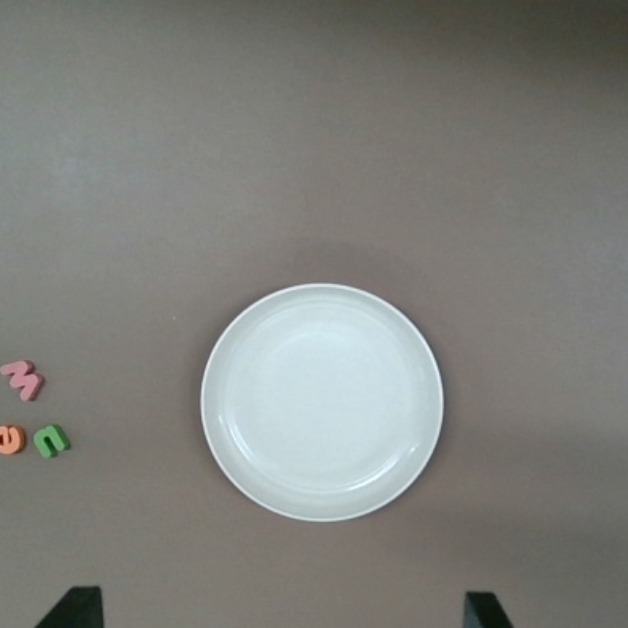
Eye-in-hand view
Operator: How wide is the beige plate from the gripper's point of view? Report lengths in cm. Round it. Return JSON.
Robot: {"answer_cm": 20}
